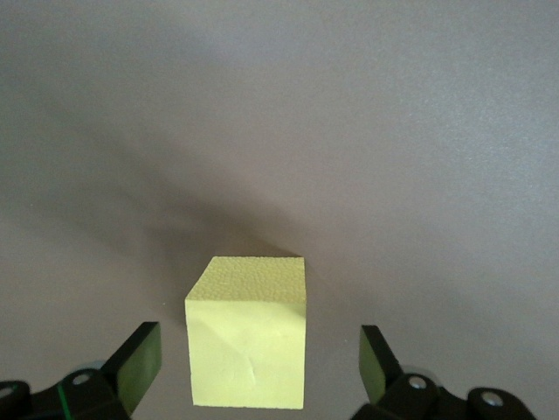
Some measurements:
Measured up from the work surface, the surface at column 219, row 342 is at 6.2 centimetres.
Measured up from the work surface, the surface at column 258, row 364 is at 6.2 centimetres.
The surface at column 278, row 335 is 6.1 centimetres above the work surface.
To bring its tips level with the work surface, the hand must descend 6.4 centimetres.
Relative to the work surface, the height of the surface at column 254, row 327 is 6.1 centimetres.
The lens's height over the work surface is 19.6 centimetres.
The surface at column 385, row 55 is 0.0 centimetres above the work surface.
